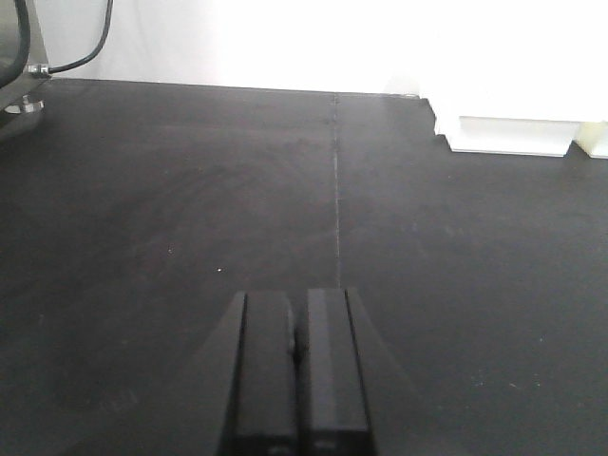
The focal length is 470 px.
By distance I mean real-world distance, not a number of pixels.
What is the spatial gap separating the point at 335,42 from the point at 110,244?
46.6 centimetres

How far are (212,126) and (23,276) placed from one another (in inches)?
12.19

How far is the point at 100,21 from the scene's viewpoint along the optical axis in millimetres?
694

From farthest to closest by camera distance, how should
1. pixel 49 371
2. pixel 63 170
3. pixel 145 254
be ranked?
pixel 63 170 > pixel 145 254 > pixel 49 371

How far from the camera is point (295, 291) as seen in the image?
346 mm

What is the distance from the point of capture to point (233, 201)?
448mm

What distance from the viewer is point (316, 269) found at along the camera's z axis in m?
0.368

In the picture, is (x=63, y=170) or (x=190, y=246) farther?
(x=63, y=170)

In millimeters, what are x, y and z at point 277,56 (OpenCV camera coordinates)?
(-25, -230, 712)

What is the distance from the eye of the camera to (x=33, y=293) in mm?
336

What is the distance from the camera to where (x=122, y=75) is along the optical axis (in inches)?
29.24

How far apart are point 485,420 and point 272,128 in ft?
1.404

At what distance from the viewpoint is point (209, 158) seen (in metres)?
0.526

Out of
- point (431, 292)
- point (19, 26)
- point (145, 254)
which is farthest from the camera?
point (19, 26)

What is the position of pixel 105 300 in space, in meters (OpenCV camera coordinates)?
(-0.134, 0.066, 0.331)

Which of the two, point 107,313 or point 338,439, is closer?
point 338,439

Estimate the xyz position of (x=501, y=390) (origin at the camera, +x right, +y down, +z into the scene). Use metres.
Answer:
(0.123, 0.109, 0.279)

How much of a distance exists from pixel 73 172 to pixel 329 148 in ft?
0.925

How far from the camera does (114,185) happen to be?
1.534 feet

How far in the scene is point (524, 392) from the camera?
0.278 meters

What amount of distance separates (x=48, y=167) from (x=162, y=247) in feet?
0.659

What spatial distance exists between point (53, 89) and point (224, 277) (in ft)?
1.665

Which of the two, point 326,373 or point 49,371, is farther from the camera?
point 49,371
